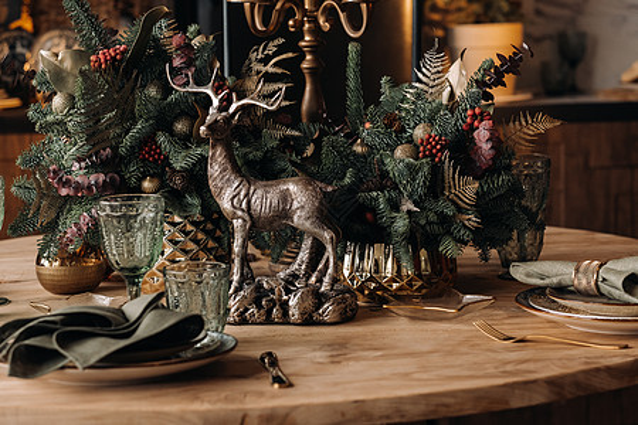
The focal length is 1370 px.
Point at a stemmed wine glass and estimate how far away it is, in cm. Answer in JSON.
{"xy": [132, 235], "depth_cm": 172.5}
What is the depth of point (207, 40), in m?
1.961
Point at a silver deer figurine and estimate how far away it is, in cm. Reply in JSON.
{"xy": [262, 194], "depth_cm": 176.7}
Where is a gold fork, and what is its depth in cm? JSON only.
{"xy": [532, 337], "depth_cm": 165.9}
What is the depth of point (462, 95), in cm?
186.9
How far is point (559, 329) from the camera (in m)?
1.716
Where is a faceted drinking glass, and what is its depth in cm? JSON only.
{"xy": [535, 207], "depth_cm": 202.0}
